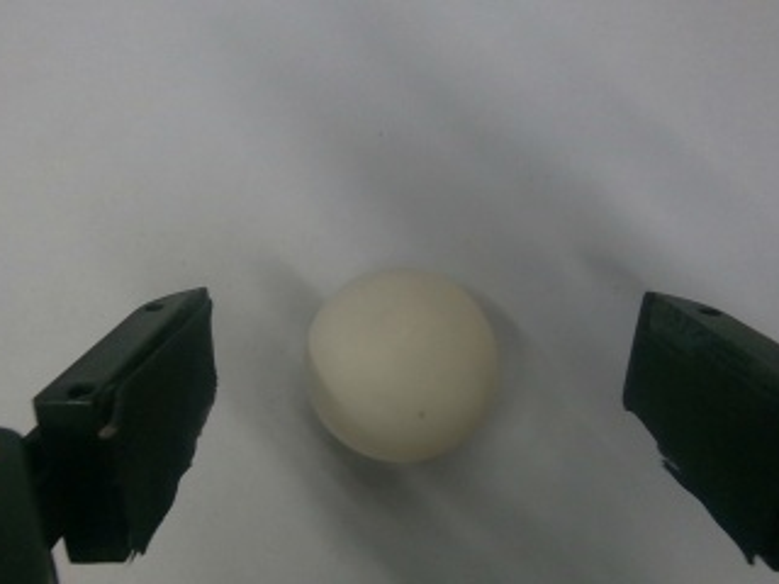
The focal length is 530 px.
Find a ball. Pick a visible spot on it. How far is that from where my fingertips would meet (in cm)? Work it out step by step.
Where the fingertips would meet: at (408, 322), depth: about 11.2 cm
Ball: at (402, 363), depth: about 9.5 cm
Ahead = object depth - fingertip depth = 9.5 - 11.2 = -1.7 cm
Right of the fingertips: about -0.2 cm
Down from the fingertips: about 0.6 cm
Distance = sqrt(ahead^2 + right^2 + down^2) = sqrt((-1.7)^2 + (-0.2)^2 + 0.6^2) = 1.8 cm
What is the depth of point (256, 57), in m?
0.15
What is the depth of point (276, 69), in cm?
14.6
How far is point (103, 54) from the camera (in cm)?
14.6
